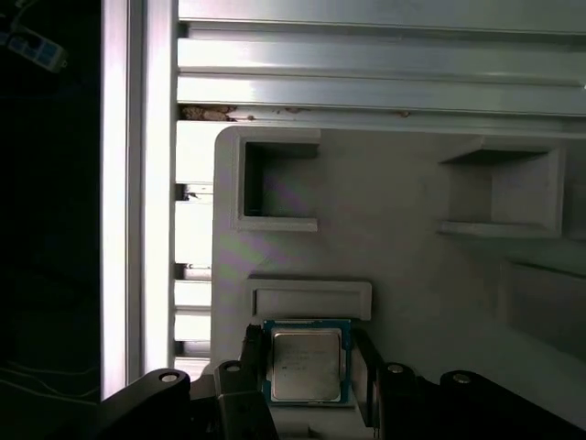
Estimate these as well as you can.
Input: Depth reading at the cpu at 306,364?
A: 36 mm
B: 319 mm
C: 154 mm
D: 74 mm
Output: C
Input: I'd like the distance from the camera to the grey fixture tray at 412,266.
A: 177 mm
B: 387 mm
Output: A
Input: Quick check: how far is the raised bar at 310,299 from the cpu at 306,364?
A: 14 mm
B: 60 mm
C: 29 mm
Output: C
